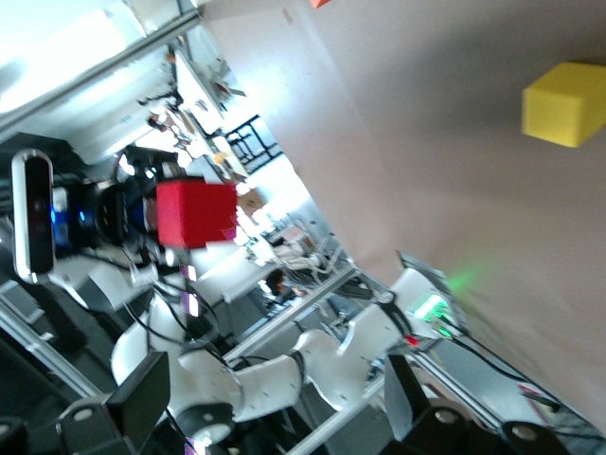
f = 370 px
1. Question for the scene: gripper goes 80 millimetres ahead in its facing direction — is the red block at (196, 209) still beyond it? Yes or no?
yes
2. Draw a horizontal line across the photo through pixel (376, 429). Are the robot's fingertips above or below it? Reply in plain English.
In the photo, the robot's fingertips are above pixel (376, 429).
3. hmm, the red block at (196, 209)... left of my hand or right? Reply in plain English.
To center on the red block at (196, 209), the arm must translate left.
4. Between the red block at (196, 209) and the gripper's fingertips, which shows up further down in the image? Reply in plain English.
The gripper's fingertips are further down in the image.
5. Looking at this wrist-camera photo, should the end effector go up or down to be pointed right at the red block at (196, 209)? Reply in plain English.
In the gripper's camera frame, the direction toward the red block at (196, 209) is up.
